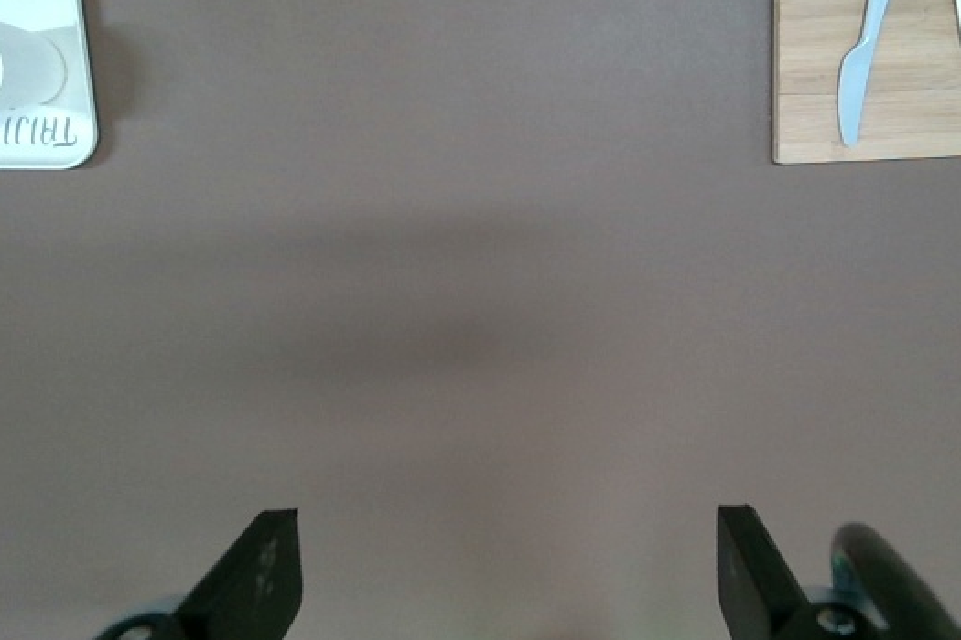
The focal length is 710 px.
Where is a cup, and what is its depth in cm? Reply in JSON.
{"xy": [15, 70], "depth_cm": 52.9}
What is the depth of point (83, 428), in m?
0.648
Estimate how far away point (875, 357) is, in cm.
62.3
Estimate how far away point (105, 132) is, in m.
0.594
